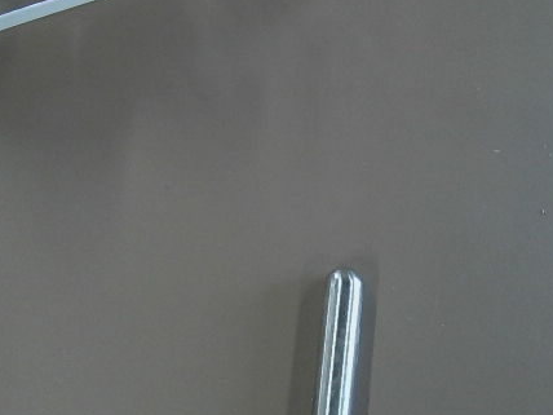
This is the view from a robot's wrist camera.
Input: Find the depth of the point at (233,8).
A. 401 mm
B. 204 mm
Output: A
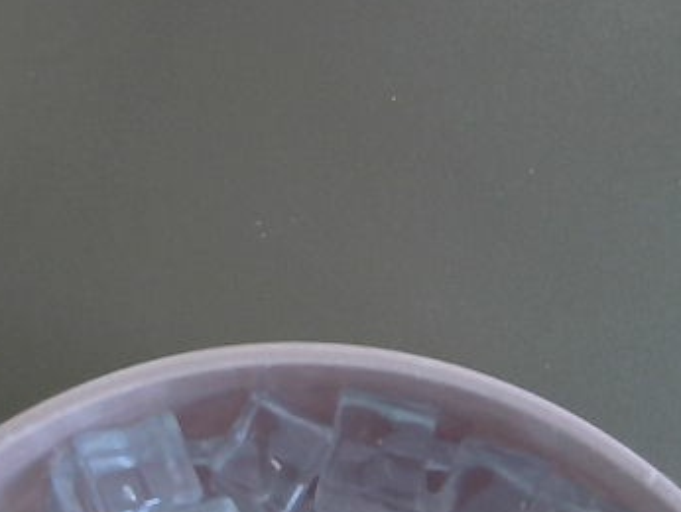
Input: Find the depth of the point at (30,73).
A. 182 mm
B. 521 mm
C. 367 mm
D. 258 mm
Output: D
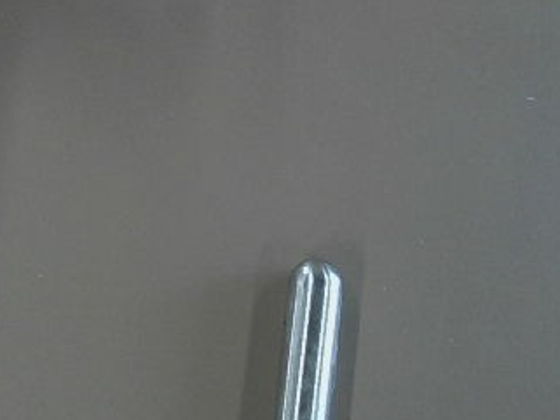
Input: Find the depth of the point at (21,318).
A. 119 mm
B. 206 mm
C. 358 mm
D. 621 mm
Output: C
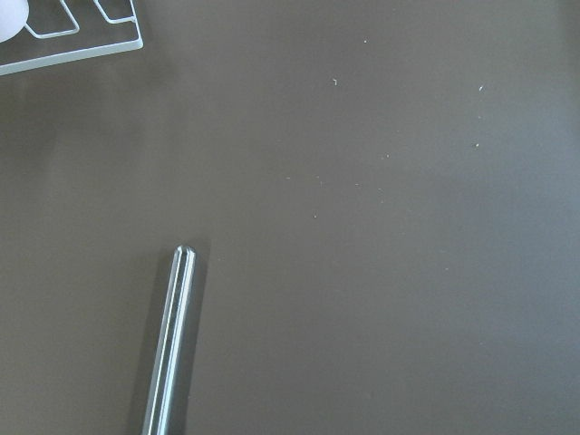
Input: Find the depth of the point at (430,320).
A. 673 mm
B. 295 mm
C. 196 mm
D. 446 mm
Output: D
